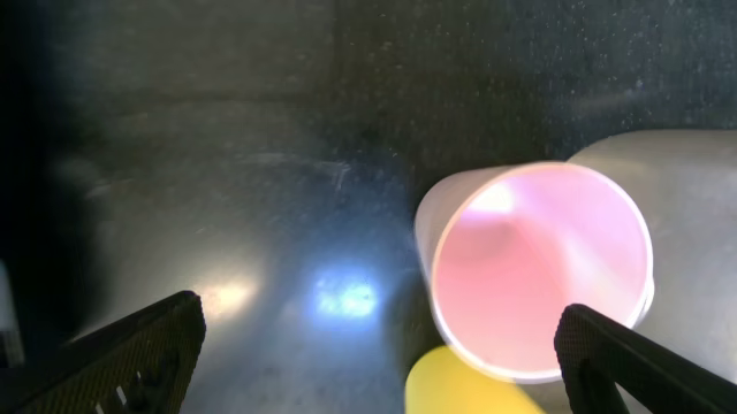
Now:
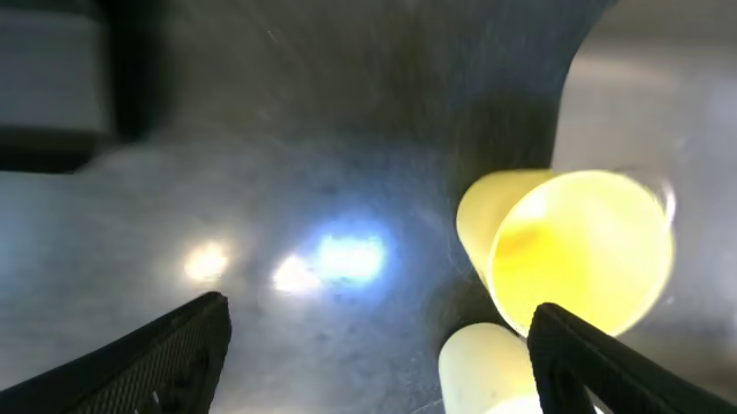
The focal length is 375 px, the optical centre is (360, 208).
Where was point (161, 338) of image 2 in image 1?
on the gripper
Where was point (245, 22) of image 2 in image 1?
[146, 195]
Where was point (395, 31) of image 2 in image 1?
[320, 189]
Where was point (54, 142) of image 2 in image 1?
out of view
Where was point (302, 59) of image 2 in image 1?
[215, 229]
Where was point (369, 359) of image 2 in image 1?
out of view
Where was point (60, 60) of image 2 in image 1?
out of view
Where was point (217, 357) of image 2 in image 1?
on the gripper
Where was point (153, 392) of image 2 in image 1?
on the gripper
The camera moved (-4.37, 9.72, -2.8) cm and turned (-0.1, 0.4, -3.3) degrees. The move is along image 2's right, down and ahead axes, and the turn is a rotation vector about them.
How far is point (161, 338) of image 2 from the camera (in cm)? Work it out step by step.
Match in image 1: it moves with the camera, so can't triangulate
Depth by eye ≈ 7.8 cm
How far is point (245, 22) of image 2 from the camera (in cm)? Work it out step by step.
Match in image 1: (146, 195)
Lens distortion: small
Corrected for the turn = (146, 195) rotated by (0.1, -0.4, 3.3) degrees = (144, 182)
Disparity in y = 182 - 22 = 160 px
Pixels from centre = 182 - 208 = -26 px
Depth = (focal length * move down - pixels from centre * move ahead) / disparity = (375 * 9.72 - (-26) * (-2.8)) / 160 = (3645 - 72.8) / 160 = 3572.2 / 160 = 22.3 cm
